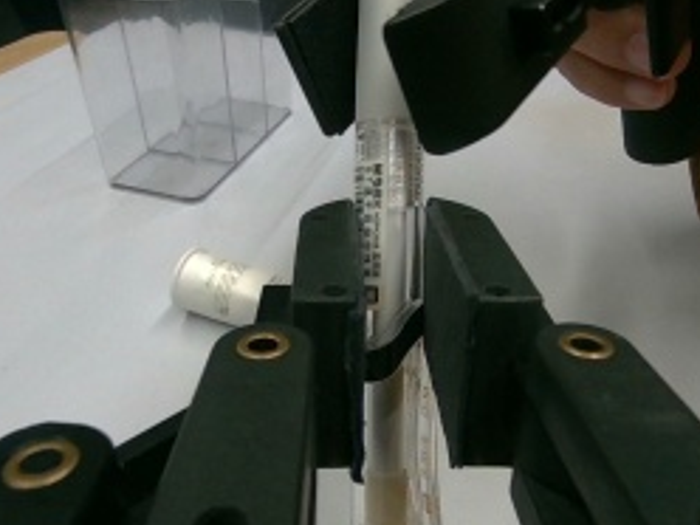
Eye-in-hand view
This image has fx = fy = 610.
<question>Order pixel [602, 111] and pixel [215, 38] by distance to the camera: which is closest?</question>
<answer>pixel [215, 38]</answer>
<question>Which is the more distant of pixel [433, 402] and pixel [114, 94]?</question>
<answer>pixel [114, 94]</answer>
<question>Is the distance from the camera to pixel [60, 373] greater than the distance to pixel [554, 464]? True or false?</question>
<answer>true</answer>
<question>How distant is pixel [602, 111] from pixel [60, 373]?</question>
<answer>around 36.9 centimetres</answer>
